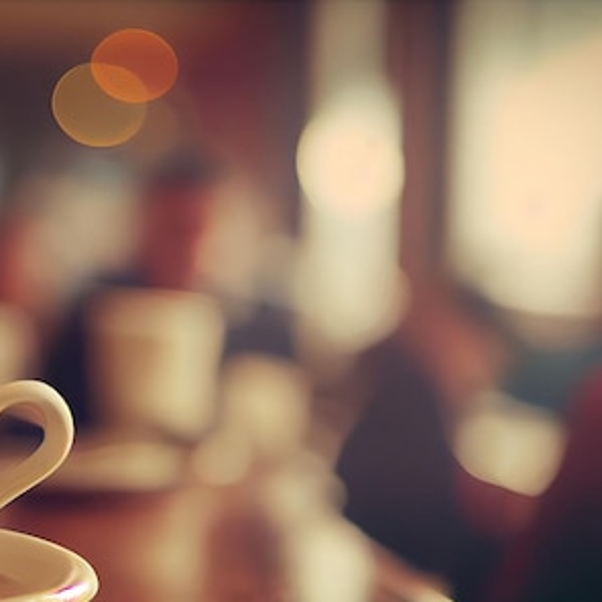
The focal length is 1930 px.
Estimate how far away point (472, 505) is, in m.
1.373
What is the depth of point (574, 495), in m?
1.081
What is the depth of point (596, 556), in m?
1.077
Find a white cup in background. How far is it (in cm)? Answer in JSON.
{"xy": [155, 360], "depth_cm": 111.5}
